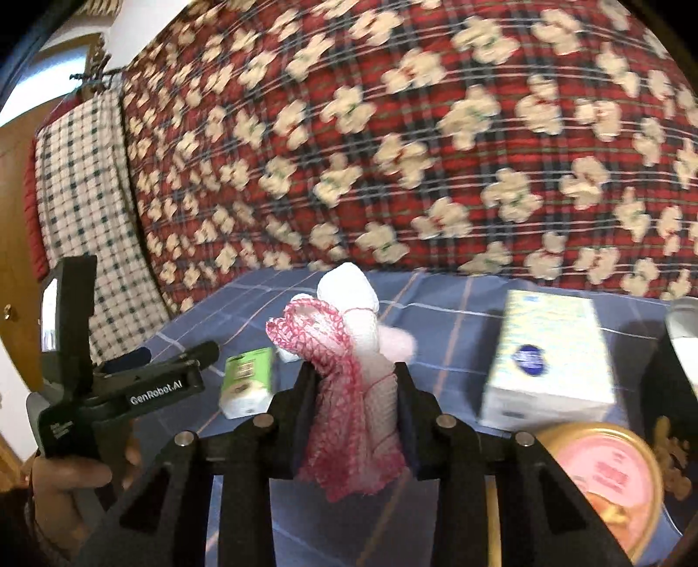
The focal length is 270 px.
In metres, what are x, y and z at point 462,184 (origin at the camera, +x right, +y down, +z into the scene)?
(0.139, -0.146, 0.296)

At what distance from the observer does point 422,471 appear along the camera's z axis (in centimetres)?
6.2

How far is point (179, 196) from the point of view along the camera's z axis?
590mm

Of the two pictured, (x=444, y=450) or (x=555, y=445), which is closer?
(x=444, y=450)

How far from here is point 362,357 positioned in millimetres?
114

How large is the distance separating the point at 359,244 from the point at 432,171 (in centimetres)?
16.4

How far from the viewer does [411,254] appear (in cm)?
39.0

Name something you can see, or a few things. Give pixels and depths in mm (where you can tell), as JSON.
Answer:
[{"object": "white tissue box", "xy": [552, 353], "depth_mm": 145}, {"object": "pink lid", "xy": [607, 476]}]

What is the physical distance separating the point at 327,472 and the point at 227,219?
1.963ft

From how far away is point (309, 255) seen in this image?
1.609ft

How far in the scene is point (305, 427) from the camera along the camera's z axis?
3.34 inches

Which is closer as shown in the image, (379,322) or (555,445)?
(555,445)

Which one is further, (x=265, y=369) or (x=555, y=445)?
(x=265, y=369)

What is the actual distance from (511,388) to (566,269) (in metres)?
0.280

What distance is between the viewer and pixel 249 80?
1.023ft

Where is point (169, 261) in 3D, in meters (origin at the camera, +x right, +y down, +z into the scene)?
(-0.585, -0.126, 0.708)

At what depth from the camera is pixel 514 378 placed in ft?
0.464

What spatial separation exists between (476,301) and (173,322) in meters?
0.489
